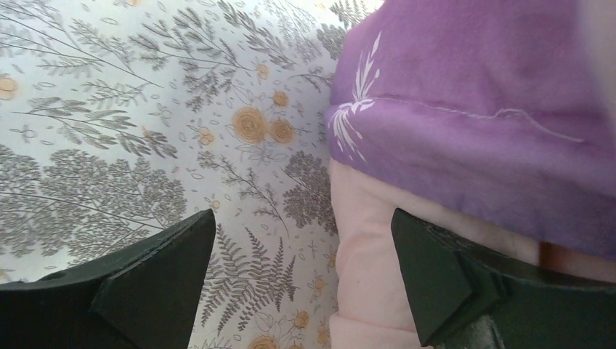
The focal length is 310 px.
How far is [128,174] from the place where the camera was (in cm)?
25.7

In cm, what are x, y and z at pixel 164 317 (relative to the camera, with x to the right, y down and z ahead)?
(-4.5, 4.3, 9.6)

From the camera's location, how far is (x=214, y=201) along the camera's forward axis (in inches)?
11.79

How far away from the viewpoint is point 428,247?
0.105 meters

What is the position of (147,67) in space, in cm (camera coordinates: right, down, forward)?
(-14.5, -9.9, 27.7)

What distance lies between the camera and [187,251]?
4.51 inches

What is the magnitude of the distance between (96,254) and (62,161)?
7.4 cm

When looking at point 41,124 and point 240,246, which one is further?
point 240,246

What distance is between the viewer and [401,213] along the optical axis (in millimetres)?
136

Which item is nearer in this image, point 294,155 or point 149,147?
point 149,147

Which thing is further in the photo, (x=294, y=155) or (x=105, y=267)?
(x=294, y=155)

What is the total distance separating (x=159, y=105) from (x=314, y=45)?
222 mm

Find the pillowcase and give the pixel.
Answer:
[370,248]

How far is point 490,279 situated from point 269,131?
0.300 metres

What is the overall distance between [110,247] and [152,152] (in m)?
0.084

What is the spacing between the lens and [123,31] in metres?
0.268

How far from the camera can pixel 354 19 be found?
1.542 ft

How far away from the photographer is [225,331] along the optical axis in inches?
11.42
